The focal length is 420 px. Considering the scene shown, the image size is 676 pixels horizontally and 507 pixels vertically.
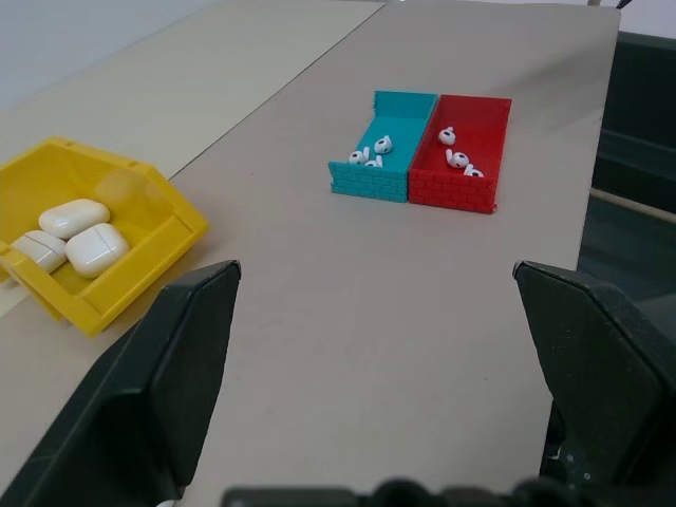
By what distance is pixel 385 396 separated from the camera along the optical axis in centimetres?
24.2

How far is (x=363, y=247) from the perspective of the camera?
0.328 metres

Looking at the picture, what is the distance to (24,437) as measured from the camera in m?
0.244

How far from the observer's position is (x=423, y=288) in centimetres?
29.4

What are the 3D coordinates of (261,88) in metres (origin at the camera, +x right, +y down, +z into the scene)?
(-0.102, -0.225, 0.552)

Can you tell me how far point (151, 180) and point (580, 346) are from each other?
11.95 inches

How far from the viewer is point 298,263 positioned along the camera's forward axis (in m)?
0.323

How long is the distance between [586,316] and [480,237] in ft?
0.845

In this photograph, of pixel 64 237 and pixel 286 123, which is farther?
pixel 286 123

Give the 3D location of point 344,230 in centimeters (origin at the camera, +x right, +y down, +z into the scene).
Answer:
(0.6, -2.1, 34.4)

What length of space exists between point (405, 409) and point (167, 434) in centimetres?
19.3

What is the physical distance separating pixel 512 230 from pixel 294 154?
23.0 cm

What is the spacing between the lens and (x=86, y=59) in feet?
2.197

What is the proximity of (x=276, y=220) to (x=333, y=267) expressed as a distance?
7.8 centimetres

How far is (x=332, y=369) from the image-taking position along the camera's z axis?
0.847 feet

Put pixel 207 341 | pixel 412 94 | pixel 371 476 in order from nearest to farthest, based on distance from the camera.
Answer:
1. pixel 207 341
2. pixel 371 476
3. pixel 412 94

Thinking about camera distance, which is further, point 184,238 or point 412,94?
point 412,94

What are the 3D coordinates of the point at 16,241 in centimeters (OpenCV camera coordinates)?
(-27.0, -1.2, 34.3)

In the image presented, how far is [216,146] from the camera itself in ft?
1.513

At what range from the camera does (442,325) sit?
0.891ft

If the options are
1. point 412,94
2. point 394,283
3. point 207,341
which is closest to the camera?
point 207,341

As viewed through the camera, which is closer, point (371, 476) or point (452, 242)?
point (371, 476)

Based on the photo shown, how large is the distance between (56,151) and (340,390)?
322mm
